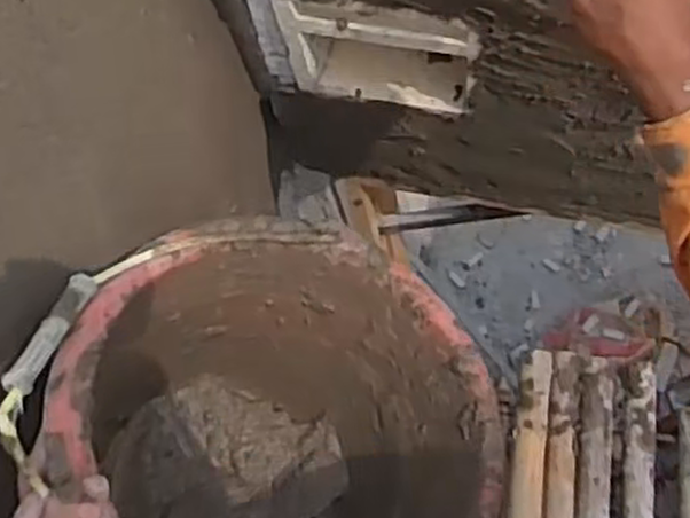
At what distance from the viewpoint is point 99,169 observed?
2.214 ft

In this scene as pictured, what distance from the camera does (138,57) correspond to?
28.12 inches

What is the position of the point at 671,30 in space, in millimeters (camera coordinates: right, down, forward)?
(178, -125, 459)

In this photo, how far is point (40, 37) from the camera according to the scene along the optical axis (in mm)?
565

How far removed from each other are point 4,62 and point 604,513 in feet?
4.31

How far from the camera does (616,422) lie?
155.4 centimetres

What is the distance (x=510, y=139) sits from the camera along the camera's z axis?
93.1 centimetres

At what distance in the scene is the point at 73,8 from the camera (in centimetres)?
59.6

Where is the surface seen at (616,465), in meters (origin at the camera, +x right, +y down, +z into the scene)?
(0.476, 0.362, 1.543)

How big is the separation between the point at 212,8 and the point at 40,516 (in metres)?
0.51

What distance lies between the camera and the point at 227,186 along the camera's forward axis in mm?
1002

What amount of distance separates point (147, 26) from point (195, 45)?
0.317 feet

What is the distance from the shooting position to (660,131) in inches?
18.53

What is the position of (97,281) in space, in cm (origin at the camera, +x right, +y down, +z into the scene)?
(-14.8, 1.2, 56.5)

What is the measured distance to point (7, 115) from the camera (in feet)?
1.78

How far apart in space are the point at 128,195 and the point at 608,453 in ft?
3.59
